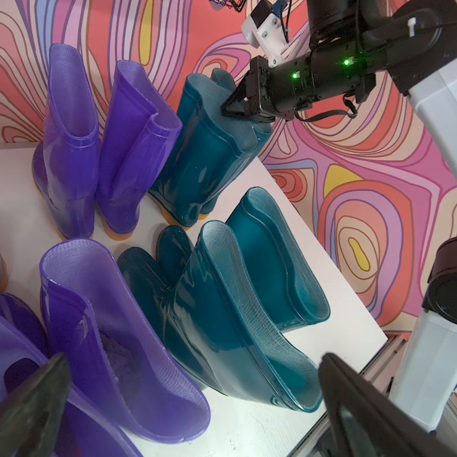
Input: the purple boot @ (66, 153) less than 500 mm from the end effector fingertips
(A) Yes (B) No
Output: (A)
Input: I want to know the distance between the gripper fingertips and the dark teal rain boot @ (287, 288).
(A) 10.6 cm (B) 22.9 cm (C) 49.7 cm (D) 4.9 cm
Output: (B)
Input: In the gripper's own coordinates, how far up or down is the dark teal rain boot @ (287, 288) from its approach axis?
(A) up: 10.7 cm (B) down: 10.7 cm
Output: (B)
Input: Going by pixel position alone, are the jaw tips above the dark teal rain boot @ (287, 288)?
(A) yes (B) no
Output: (B)
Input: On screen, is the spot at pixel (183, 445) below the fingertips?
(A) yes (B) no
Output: (A)
